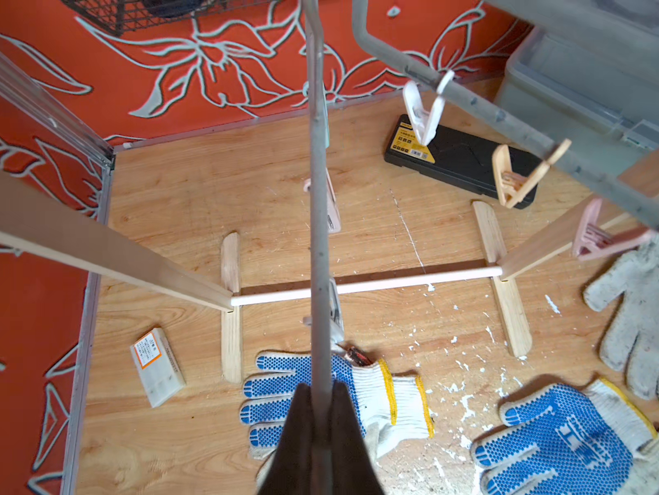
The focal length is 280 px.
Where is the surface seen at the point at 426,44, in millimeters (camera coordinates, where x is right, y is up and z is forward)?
(176, 347, 504)

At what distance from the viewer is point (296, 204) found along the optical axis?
19.67 inches

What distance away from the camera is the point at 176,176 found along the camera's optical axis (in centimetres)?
53.0

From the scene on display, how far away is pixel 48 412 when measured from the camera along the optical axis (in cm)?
43.0

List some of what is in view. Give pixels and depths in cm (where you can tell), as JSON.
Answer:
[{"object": "pink peg", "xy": [602, 239], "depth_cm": 21.6}, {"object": "hanger", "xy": [317, 257]}, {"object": "tan peg", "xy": [510, 180]}]

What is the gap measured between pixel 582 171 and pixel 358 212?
1.093ft

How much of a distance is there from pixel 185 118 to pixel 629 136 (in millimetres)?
722

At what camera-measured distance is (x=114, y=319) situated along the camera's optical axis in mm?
456

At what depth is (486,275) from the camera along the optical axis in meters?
0.425

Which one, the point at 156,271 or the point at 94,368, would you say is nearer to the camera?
the point at 156,271

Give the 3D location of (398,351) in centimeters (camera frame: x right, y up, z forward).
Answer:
(10.1, -14.4, 42.1)

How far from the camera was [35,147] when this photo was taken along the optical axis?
0.456 metres

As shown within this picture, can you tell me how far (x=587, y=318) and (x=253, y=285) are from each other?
1.649 ft

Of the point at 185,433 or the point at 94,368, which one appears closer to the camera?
the point at 185,433

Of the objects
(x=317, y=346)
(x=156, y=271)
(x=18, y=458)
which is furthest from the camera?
(x=18, y=458)

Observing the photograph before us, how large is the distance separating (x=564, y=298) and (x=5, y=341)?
823mm

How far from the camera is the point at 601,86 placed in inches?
14.88

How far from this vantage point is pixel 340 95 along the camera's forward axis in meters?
0.566
